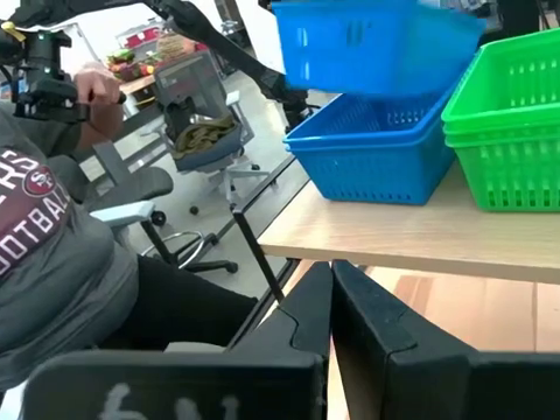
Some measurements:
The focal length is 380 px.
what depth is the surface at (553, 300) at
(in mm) 345 millimeters
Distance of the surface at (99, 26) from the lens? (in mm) 3510 millimeters
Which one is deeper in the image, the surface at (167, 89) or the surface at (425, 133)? the surface at (167, 89)
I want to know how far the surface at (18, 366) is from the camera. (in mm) 655 millimeters
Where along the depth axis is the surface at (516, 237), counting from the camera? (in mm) 230 millimeters
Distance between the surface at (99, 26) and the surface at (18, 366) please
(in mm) 3646 millimeters
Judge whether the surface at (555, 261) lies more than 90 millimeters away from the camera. yes
